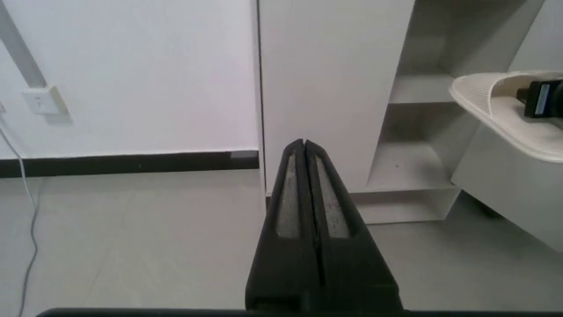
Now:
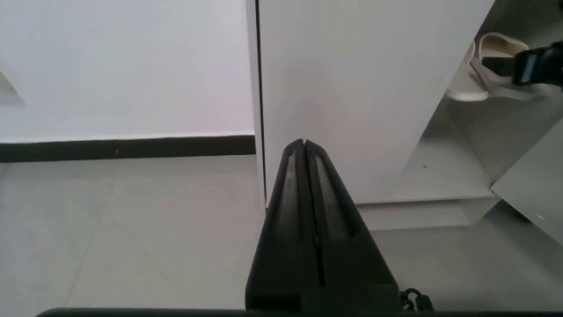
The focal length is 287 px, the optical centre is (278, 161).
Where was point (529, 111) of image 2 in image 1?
[463, 114]
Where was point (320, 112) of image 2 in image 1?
[304, 107]
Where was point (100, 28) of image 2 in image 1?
[142, 64]
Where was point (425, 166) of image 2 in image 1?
[394, 164]
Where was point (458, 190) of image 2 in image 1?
[422, 181]
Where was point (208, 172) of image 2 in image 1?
[217, 180]
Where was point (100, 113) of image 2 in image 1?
[131, 131]
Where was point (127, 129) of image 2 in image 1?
[151, 145]
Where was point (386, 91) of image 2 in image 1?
[348, 91]
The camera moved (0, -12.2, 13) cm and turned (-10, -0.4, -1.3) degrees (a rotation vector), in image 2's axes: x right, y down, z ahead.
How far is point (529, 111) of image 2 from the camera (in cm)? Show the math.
Match in image 1: (463, 114)
Lens distortion: small
Corrected for the turn = (463, 114) rotated by (10, 0.4, 1.3) degrees = (476, 65)
Shift in x = 476 - 529 = -53 px
Pixels from centre = 476 - 278 = 198 px
Depth = (focal length * move right - pixels from centre * move ahead) / shift = (287 * 0 - 198 * 13) / (-53) = (0 - 2574) / (-53) = -2574 / (-53) = 48.6 cm
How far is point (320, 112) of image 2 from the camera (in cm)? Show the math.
Match in image 1: (304, 107)
Lens distortion: small
Corrected for the turn = (304, 107) rotated by (10, 0.4, 1.3) degrees = (309, 53)
Shift in y = 53 - 112 = -59 px
Pixels from centre = 53 - 161 = -108 px
Depth = (focal length * move down - pixels from centre * move ahead) / shift = (287 * (-12.2) - (-108) * 13) / (-59) = (-3501.4 - (-1404)) / (-59) = -2097.4 / (-59) = 35.5 cm
